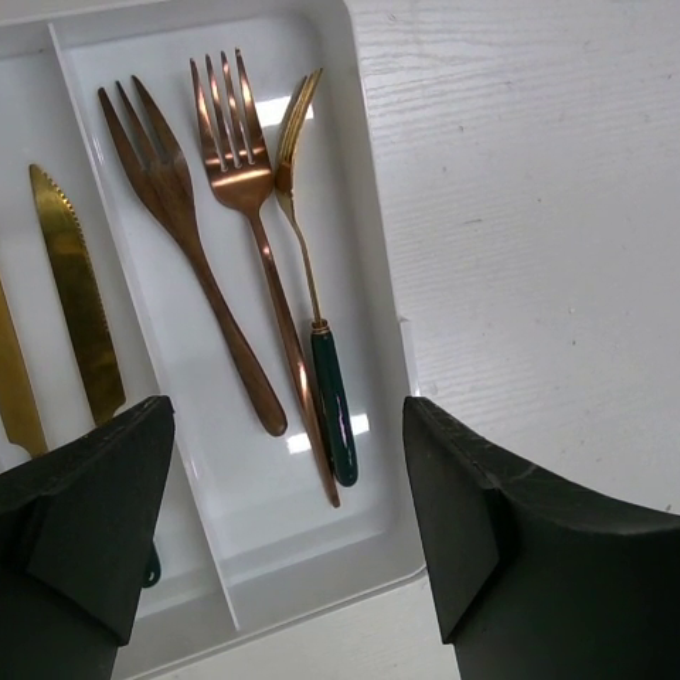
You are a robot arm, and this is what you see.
Q1. How far away does the copper-coloured fork at <234, 149> sit from the point where this was shot? A rough figure will do.
A1. The camera is separated from the copper-coloured fork at <234, 149> by 227 mm.

Q2. If the gripper moves 24 mm in the direction it points, is it still short of the dark green handle at <337, 425>, or not? Write 1 for yes and 0 for no.
A2. 1

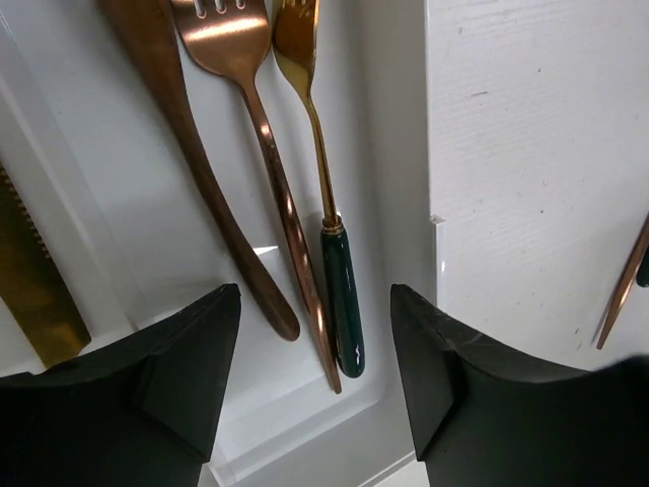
Q3. How far away does the dark green handle at <339, 271> sit from the point where this was shot? A rough figure will do.
A3. The camera is separated from the dark green handle at <339, 271> by 161 mm.

Q4. If the gripper moves 60 mm in the direction it points, is it still short of the brown utensil at <143, 22>, or not? Write 1 for yes and 0 for no.
A4. 0

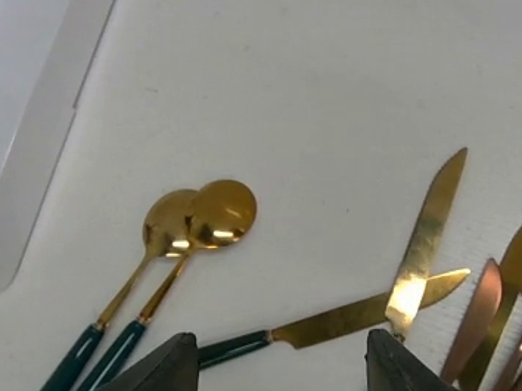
Q5. How far away does the green handle at <58, 385> sit from the point where this was shot? A rough figure will do.
A5. The camera is separated from the green handle at <58, 385> by 351 mm.

Q6. If the gripper moves 40 mm in the direction it points, is it still short of the green-handled gold knife at <363, 315>, or not? Write 1 for yes and 0 for no.
A6. 1

